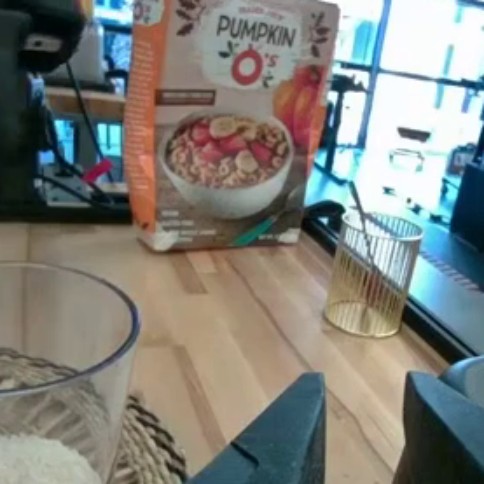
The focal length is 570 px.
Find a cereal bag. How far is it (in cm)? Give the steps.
Position in the image: (229, 116)
Opposite edges: (124, 123), (322, 123)
Apparent size = 322 - 124 = 198 px
Actual size ≈ 22.5 cm
Depth = focal length * actual size / apparent size = 570 * 22.5 / 198 = 64.8 cm
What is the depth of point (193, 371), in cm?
44.0
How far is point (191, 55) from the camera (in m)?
0.577
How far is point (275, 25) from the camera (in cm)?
60.5
